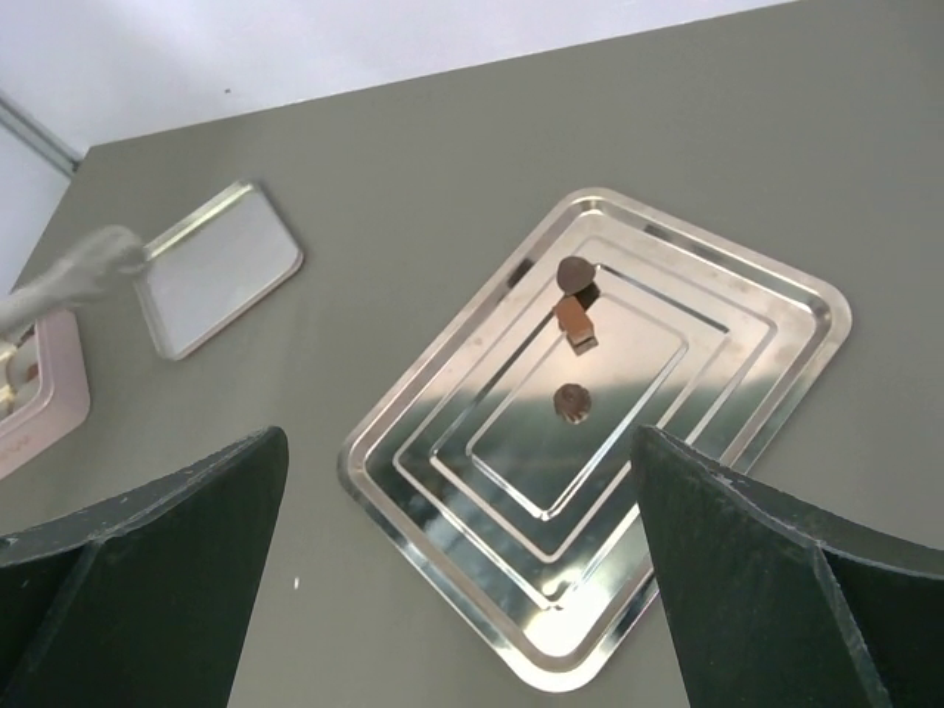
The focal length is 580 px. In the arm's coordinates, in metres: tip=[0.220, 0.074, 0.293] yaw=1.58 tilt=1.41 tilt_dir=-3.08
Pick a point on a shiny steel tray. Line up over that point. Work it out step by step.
Shiny steel tray: at (487, 459)
Where the gripper would land: (591, 595)
Offset right in the image ≈ -0.070 m
Offset up in the image ≈ 0.103 m
Image right, in the arm's axes = (cos(yaw), sin(yaw)) = (cos(1.58), sin(1.58)) = (-0.009, 1.000)
Image up, in the arm's axes = (-sin(yaw), cos(yaw)) = (-1.000, -0.009)
Move = offset right × image right + offset up × image up = -0.070 × (-0.009, 1.000) + 0.103 × (-1.000, -0.009) = (-0.102, -0.071) m
Goal = tip + move = (0.220, 0.074) + (-0.102, -0.071) = (0.118, 0.003) m
Length of the move = √((-0.102)² + (-0.071)²) = 0.124 m
Lined up already (within 0.02 m)? 0.124 ≥ 0.02, so no
